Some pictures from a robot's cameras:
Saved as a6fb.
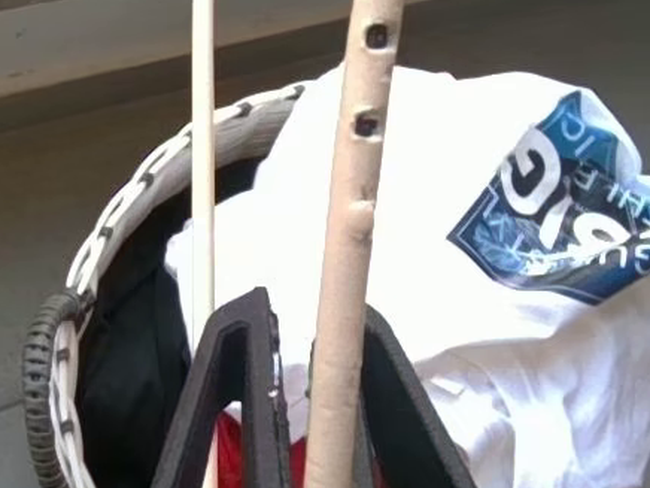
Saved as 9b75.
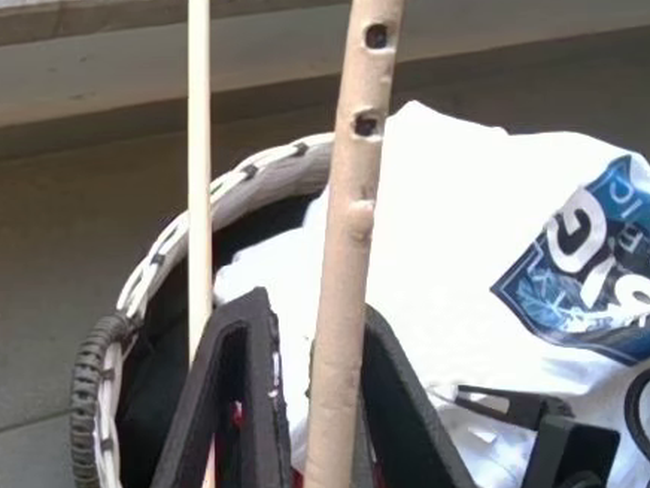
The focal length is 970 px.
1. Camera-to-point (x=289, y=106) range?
~103.7 centimetres
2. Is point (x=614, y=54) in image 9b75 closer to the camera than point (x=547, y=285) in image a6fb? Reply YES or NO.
NO
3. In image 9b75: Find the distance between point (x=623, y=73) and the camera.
~128.1 centimetres
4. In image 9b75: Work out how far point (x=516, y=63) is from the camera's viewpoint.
~118.0 centimetres
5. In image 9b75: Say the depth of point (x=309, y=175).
~63.8 centimetres
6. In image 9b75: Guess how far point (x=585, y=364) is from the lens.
~54.7 centimetres
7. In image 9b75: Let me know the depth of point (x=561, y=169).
~59.7 centimetres
